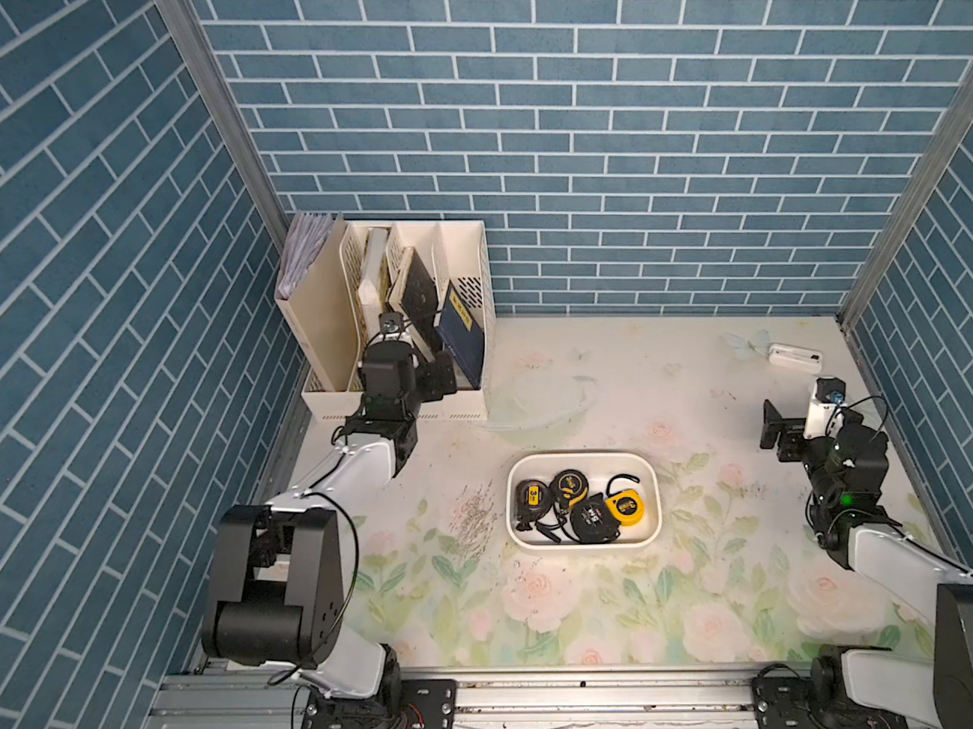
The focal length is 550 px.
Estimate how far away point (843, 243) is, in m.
1.128
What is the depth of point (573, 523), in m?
0.902
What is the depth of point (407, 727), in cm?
73.3
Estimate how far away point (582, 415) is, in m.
1.068
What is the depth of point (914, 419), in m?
1.059
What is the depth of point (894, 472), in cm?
100.3
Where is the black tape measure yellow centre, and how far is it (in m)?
(569, 488), 0.933 m
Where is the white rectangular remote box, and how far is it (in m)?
(811, 361), 1.141 m
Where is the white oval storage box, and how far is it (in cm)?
(555, 500), 92.5 cm
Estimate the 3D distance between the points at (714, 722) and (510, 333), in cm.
79.5
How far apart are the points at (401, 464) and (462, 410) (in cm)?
36.6
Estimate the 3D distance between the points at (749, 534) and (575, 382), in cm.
42.9
